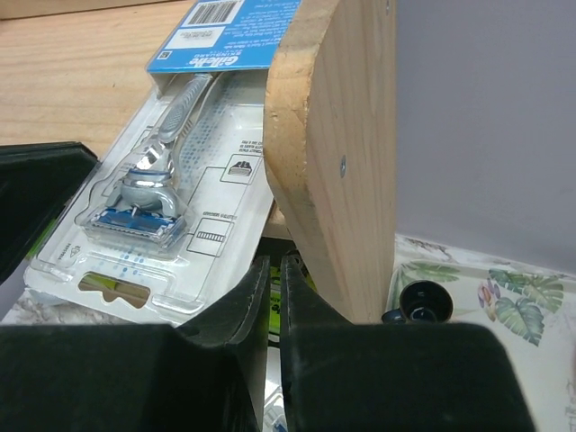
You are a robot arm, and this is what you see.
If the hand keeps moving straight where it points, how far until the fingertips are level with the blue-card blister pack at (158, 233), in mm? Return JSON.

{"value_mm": 5}

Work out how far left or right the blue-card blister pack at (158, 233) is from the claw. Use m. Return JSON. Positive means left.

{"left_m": 0.046}

